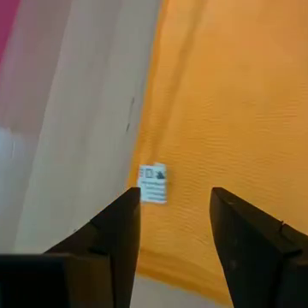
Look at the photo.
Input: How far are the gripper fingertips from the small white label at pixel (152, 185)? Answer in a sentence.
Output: Right now, the small white label at pixel (152, 185) is 2.1 inches from the gripper tips.
